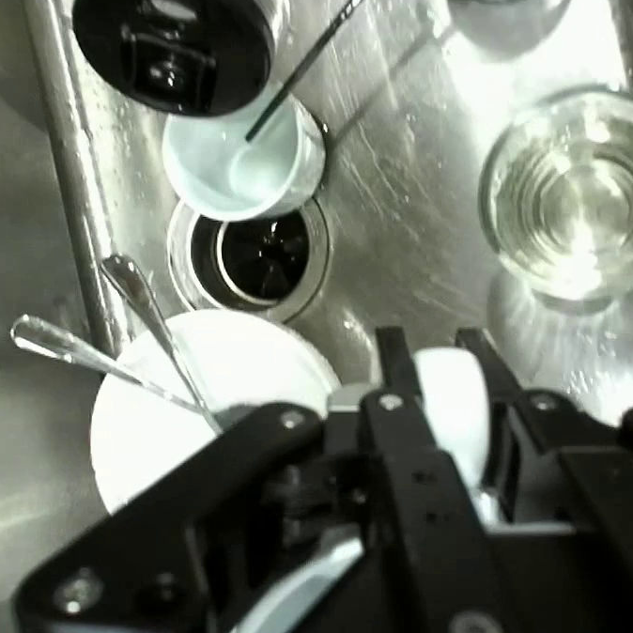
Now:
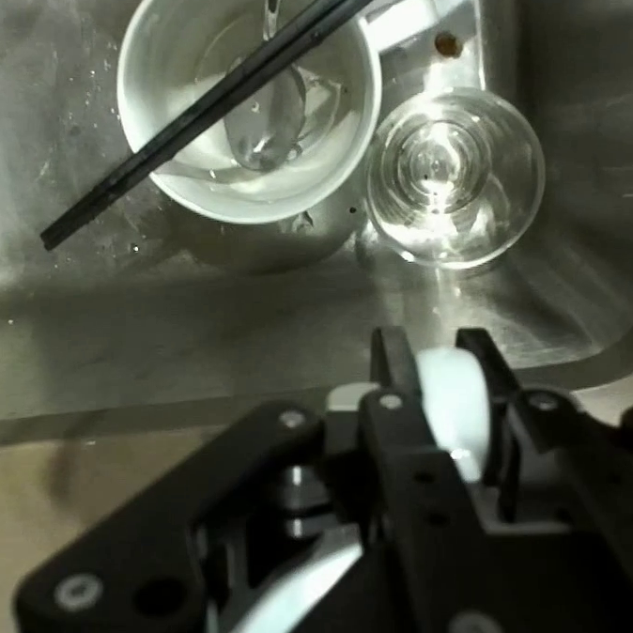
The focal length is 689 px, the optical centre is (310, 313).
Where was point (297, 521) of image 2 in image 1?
moved
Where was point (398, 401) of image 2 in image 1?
on the gripper
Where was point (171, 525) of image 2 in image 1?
on the gripper
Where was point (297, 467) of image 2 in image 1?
on the gripper
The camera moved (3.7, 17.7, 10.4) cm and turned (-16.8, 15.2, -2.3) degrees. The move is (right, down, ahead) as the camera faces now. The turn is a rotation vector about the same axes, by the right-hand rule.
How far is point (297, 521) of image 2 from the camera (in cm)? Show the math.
Match in image 1: it moved, so can't triangulate
Estimated depth ≈ 12.1 cm
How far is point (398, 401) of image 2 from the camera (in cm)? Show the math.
Match in image 1: it moves with the camera, so can't triangulate
Estimated depth ≈ 12.9 cm
